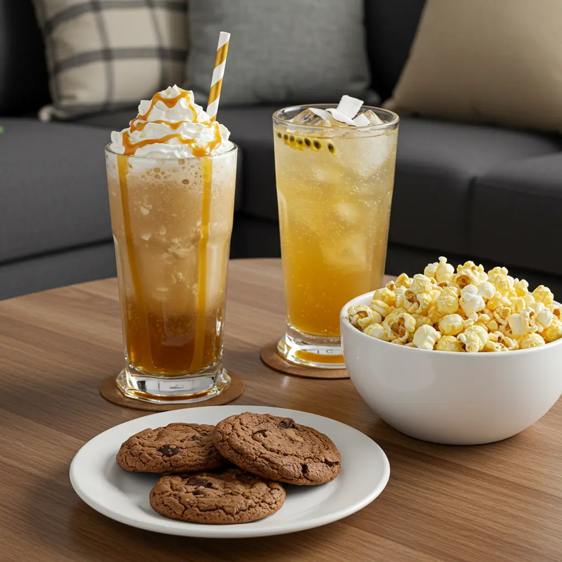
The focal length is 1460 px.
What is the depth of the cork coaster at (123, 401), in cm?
94.7
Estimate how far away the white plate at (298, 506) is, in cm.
82.1
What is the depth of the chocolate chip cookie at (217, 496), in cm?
79.1
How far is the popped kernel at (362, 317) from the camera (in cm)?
90.8
